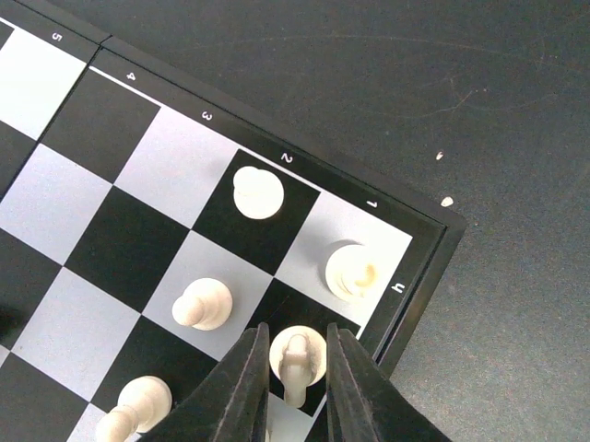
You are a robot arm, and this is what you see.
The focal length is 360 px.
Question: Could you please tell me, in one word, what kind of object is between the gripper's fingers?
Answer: Chesspiece

Question: Is the board @ (406, 285) less than 0.16 m from the camera?
Answer: Yes.

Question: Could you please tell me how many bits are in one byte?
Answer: Eight bits

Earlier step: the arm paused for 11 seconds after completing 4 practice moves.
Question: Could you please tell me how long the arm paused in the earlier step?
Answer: 11 seconds

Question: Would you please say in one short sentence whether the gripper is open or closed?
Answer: The gripper is partly open.

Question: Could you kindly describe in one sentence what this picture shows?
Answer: A black gripper reaches over a black and white chessboard, with its fingers on either side of a white chess piece and other white pieces nearby.

Question: What's the distance between the board @ (406, 285) and the spot at pixel (493, 263) (metres)?
Answer: 0.040

